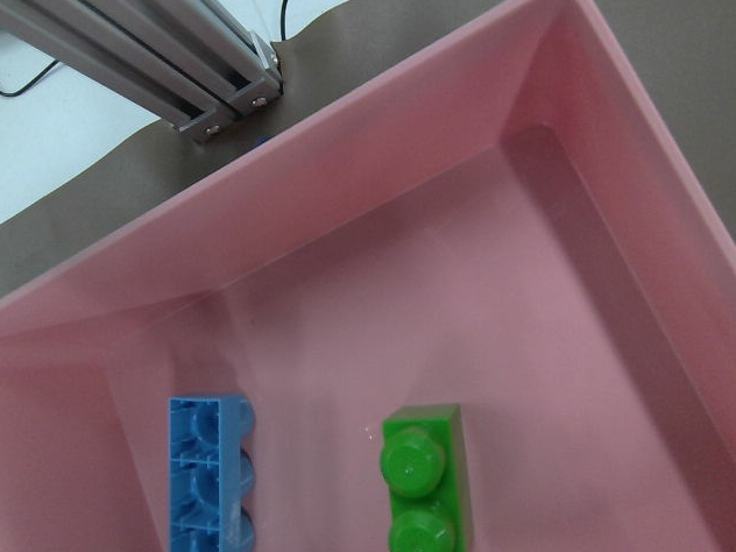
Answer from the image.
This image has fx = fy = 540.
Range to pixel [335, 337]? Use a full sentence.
From the viewpoint of this photo, pixel [335, 337] is 29.8 cm away.
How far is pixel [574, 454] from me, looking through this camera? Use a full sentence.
In camera coordinates, pixel [574, 454] has a depth of 25.8 cm.
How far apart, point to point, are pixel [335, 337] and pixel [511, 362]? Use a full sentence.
Pixel [511, 362] lies at a distance from pixel [335, 337] of about 9.5 cm.
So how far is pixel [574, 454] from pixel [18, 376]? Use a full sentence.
The 3D distance between pixel [574, 454] and pixel [18, 376] comes to 29.1 cm.
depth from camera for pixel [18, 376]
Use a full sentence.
In this image, the depth of pixel [18, 376] is roughly 29.1 cm.
